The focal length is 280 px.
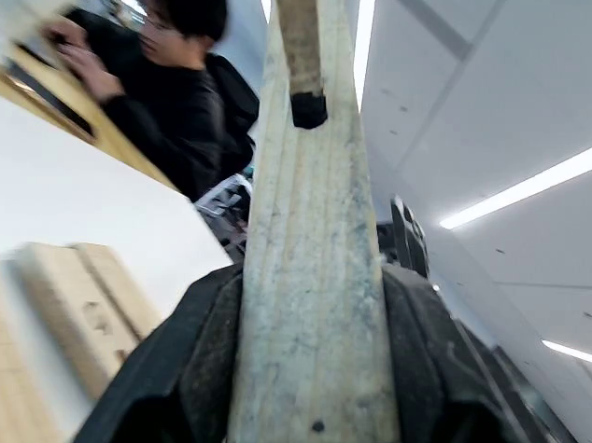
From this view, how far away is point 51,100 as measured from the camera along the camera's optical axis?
466mm

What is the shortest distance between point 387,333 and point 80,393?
0.208 metres

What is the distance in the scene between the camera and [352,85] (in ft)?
0.353

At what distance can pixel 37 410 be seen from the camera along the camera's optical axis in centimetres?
14.5

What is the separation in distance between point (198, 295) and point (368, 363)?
43 millimetres

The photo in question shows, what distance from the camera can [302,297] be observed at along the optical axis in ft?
0.242

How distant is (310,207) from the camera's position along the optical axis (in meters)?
0.087

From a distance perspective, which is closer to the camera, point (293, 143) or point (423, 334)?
point (423, 334)

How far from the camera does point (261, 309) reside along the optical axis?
0.240 feet

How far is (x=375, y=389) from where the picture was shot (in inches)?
2.41

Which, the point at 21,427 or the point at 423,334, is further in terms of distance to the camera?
the point at 21,427

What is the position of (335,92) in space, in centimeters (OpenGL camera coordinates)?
(1.4, 4.6, -10.4)

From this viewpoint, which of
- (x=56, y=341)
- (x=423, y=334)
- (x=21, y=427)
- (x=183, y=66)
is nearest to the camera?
(x=423, y=334)

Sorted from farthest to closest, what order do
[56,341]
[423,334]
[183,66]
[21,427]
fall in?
[183,66] → [56,341] → [21,427] → [423,334]

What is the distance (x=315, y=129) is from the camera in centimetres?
9.8

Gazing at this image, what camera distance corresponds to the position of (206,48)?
893 millimetres

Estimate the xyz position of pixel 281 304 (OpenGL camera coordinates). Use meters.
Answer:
(-0.004, -0.022, -0.074)

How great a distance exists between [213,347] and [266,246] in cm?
3.1

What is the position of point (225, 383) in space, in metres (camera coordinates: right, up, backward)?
(-0.016, -0.038, -0.064)

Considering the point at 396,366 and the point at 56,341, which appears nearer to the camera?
the point at 396,366

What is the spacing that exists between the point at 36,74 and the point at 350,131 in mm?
623

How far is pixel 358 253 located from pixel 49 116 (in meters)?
0.556
